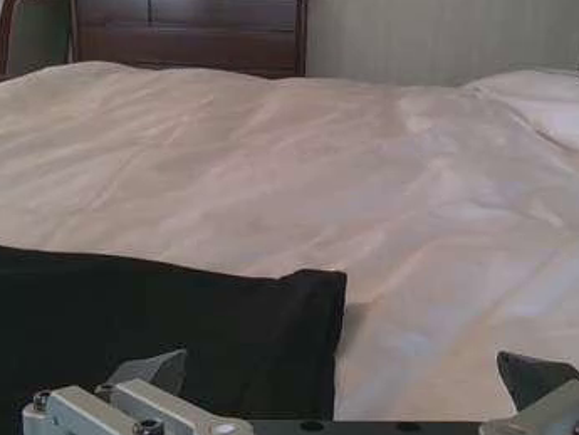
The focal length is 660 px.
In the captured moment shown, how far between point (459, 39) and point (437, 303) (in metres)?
3.402

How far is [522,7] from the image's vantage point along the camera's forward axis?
355.9 centimetres

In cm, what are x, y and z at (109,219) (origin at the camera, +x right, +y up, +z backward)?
(-17.3, -0.2, -64.4)

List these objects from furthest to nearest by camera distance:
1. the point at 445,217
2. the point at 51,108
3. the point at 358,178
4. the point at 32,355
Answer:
the point at 51,108 > the point at 358,178 > the point at 445,217 > the point at 32,355

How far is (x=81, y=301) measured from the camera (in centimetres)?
46.7

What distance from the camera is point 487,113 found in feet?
3.958

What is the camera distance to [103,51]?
10.691 ft

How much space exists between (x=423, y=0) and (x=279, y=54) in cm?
94.7

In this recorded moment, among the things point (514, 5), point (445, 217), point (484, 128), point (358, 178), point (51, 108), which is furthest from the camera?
point (514, 5)

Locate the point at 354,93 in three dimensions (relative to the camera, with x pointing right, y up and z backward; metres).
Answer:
(0.149, 0.280, -1.475)

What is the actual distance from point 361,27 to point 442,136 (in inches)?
109.98

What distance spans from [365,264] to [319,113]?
26.72 inches

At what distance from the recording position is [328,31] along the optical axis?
366.2 cm

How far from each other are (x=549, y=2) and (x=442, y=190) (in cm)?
324.0

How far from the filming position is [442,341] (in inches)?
18.25

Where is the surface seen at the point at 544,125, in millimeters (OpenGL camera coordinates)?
(465, 168, -1178)

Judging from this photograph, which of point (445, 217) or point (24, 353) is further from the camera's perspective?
point (445, 217)

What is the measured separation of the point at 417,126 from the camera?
1121 mm

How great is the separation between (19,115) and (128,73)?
22.46 inches

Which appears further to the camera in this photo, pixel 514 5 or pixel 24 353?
pixel 514 5

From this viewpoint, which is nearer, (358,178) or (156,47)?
(358,178)

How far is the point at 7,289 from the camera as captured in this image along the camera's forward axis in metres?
0.478

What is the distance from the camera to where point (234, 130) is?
1.055 metres
